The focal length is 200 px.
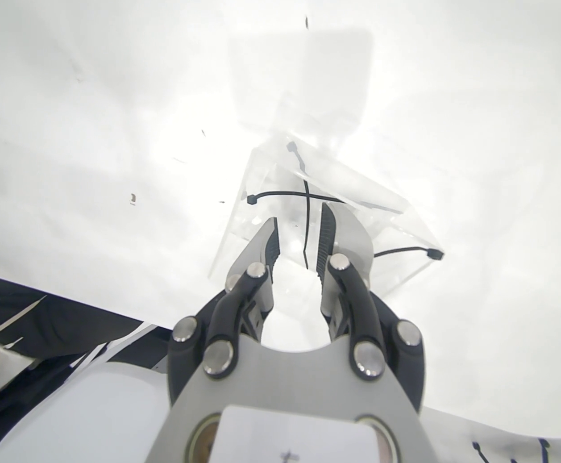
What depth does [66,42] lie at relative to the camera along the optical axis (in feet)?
0.361

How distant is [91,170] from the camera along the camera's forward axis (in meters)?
0.160

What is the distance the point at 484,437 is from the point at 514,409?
2893mm

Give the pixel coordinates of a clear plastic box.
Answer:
(396, 228)

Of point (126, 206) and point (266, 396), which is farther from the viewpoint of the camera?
point (126, 206)

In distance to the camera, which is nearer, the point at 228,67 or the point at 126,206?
the point at 228,67

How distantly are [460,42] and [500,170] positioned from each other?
0.066m

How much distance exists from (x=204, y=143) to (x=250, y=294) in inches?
3.88

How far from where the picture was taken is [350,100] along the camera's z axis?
0.092 m

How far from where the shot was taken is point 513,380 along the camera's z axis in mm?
187

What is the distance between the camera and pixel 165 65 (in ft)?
0.344

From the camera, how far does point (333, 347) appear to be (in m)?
0.063

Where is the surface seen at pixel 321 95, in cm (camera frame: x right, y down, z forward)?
(2.1, -7.0, 9.4)

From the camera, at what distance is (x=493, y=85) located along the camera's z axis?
7.5 cm

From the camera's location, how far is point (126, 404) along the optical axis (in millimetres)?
311

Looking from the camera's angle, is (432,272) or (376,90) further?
(432,272)

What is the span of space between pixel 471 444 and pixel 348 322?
3.409 meters

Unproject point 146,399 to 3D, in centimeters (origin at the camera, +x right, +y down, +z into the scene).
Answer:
(-18.7, 23.5, 32.0)
